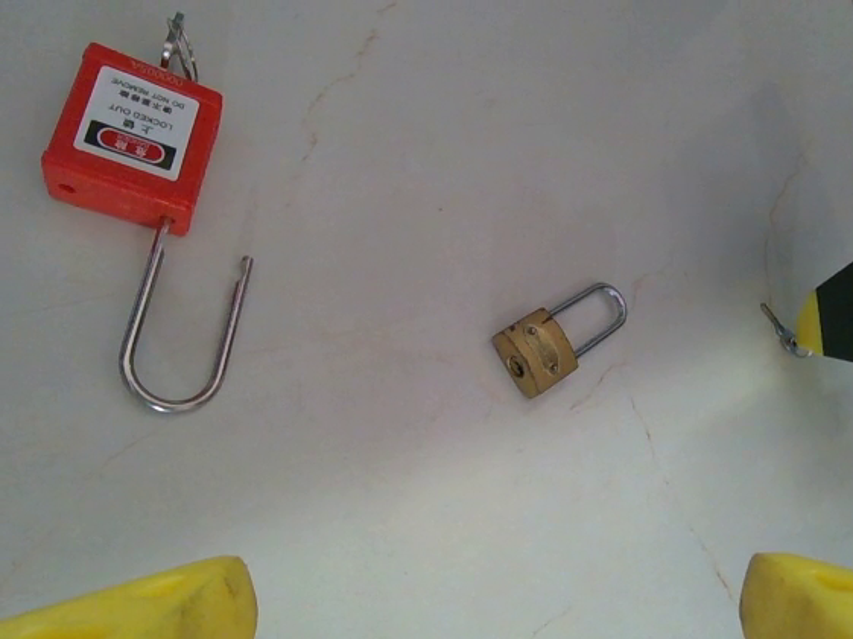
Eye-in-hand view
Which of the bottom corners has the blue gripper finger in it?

Neither; the fingers in both corners are yellow.

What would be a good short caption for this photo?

Red and brass padlocks on a pale surface

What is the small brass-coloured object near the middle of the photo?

It is a small padlock with a long metal shackle.

The red padlock at pixel <134, 137> sideways from the fingers: how far (m)? A rough figure will do. Number only. Use signs: + is right.

-0.11

